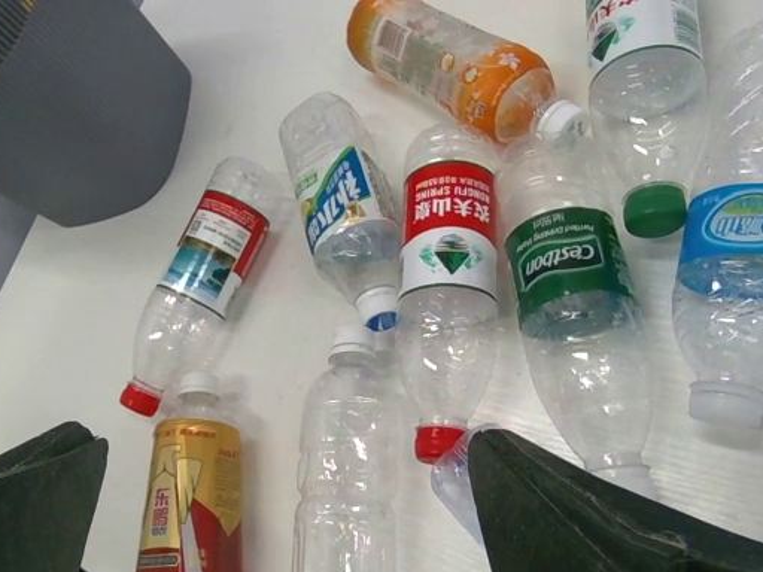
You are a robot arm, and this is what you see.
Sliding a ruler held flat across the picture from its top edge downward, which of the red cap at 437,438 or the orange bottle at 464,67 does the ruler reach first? the orange bottle
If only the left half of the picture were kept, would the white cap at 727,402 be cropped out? yes
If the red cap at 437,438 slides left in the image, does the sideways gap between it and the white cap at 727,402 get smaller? no
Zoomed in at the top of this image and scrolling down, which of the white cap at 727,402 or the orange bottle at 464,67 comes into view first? the orange bottle
